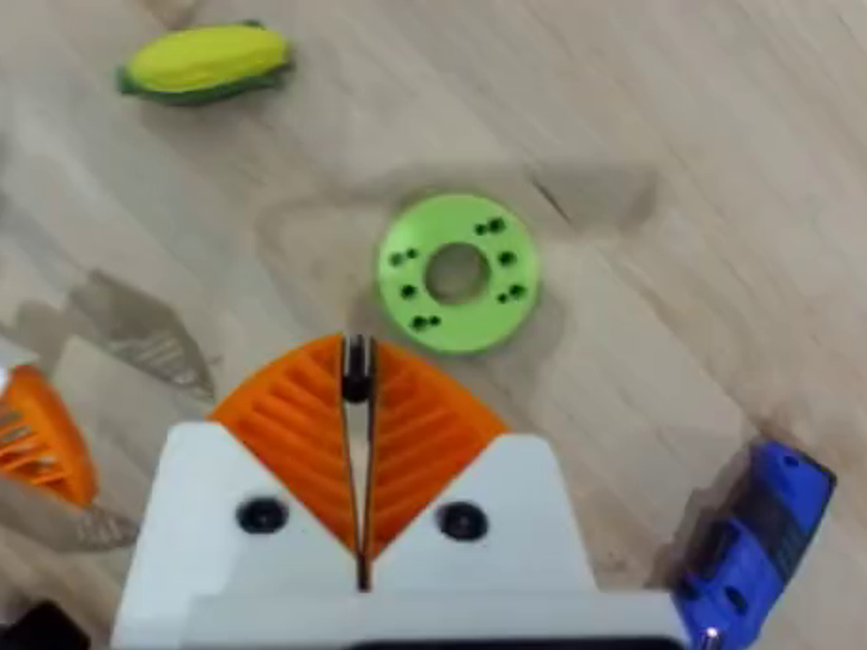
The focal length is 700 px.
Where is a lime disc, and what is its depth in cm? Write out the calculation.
Position in the image: (459, 270)
Endpoints: (379, 273), (539, 273)
Size in the image = 539 − 379 = 160 px
Physical size ≈ 8.8 cm
Distance = focal length × physical size ÷ size in the image = 700 × 8.8 ÷ 160 = 38.5 cm
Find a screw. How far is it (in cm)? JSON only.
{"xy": [358, 377], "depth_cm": 18.1}
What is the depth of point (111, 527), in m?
0.45
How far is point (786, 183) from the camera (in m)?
0.39
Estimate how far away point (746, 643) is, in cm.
40.2
